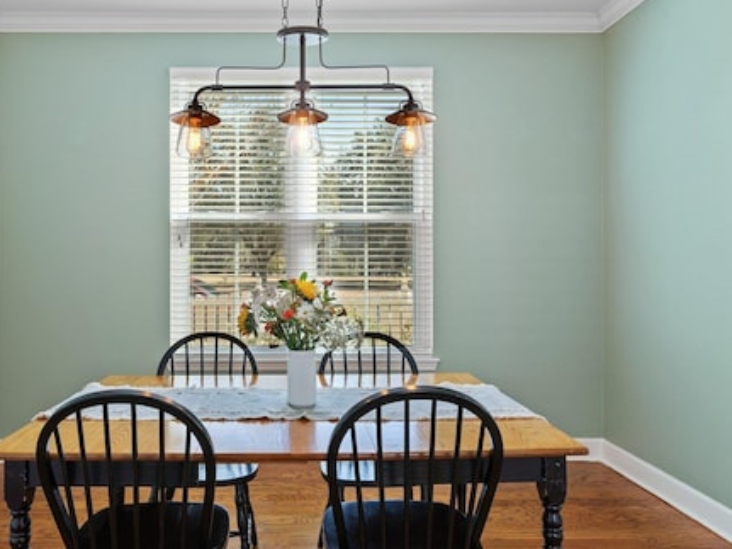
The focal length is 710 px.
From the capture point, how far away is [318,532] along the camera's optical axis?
10.2ft

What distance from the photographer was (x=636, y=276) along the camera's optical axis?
403 centimetres

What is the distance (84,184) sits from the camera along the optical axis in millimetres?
4080

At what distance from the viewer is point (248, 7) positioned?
404 cm

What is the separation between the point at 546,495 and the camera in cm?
204

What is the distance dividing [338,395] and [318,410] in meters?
0.26

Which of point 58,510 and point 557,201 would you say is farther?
point 557,201

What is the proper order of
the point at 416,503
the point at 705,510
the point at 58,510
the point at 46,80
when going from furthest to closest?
the point at 46,80 > the point at 705,510 > the point at 416,503 > the point at 58,510

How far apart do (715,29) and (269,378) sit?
8.18 ft

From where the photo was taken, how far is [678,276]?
3.62 metres

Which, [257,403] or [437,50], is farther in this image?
[437,50]

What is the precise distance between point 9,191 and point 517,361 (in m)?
3.18

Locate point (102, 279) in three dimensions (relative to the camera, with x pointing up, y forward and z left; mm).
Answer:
(-31, 4099, 1559)

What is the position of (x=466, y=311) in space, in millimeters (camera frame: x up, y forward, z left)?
(-222, 4319, -591)

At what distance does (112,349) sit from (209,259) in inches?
30.9

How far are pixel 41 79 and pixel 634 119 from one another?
3390 millimetres

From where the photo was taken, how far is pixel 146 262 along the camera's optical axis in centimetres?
412

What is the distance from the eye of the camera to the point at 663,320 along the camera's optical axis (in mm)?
3754

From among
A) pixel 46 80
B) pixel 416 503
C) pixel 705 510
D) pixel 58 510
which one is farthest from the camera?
pixel 46 80

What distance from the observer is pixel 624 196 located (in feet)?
13.6

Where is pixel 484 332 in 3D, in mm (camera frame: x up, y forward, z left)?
(-344, 4335, -702)

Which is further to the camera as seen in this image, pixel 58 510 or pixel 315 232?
pixel 315 232

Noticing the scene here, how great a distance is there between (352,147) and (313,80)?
1.51 ft
